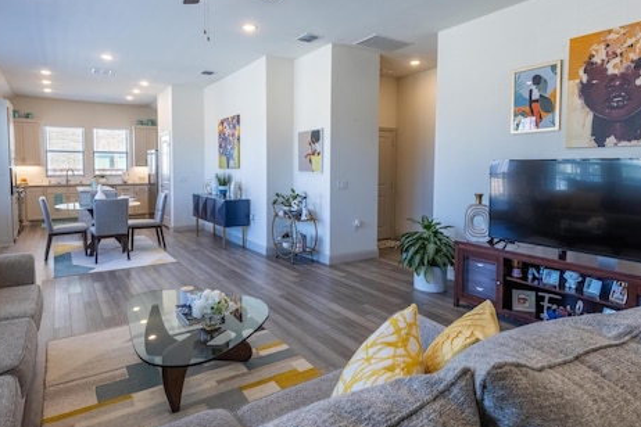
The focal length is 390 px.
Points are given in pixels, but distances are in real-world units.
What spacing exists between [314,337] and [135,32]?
12.5 ft

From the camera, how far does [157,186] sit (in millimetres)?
8601

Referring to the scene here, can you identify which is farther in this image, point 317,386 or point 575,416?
point 317,386

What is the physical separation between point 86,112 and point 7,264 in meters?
7.65

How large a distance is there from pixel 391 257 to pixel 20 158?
8.11 m

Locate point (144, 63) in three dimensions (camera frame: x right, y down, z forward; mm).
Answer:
(-2608, -2232, 5428)

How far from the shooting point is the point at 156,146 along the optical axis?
9360 mm

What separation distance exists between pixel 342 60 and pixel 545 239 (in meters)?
3.12

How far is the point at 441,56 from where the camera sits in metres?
4.28

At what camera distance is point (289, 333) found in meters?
3.04

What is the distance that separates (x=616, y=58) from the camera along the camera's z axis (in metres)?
3.00

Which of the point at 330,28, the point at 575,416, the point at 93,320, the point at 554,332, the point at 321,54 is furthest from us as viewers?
the point at 321,54

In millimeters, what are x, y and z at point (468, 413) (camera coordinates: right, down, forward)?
(232, 317, 656)

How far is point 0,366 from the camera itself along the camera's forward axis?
5.28ft

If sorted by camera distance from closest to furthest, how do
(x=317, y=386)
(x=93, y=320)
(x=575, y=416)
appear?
(x=575, y=416)
(x=317, y=386)
(x=93, y=320)

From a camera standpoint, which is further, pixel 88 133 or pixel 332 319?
pixel 88 133

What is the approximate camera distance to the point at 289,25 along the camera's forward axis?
404cm

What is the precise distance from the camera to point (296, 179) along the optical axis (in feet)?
18.6

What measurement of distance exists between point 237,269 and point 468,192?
9.22 feet

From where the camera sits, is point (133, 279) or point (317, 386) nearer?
point (317, 386)

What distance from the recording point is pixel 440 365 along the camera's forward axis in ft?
3.45

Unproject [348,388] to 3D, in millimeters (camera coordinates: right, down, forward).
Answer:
(71, 464, 1071)

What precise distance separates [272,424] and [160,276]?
4.23m
